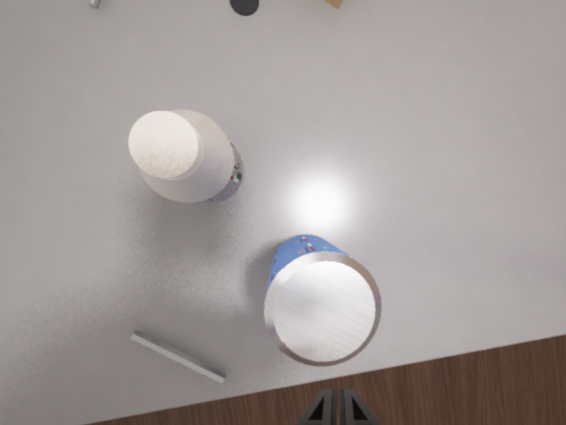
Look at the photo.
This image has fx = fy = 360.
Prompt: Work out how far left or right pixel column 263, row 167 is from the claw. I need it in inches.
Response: 2 to the left

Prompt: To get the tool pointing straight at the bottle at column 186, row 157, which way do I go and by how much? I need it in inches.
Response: 3 to the left, 3 up

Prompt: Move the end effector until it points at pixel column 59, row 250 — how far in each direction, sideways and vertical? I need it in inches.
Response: 8 to the left, 1 up

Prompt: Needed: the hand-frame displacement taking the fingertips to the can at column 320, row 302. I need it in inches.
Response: 0 to the left, 1 up, 2 forward

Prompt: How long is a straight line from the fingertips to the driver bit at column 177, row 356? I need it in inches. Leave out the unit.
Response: 8

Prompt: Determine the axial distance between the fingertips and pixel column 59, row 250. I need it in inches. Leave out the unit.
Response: 6

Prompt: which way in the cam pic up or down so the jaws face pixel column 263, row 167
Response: up

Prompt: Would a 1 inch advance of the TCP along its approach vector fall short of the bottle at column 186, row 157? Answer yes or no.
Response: Yes

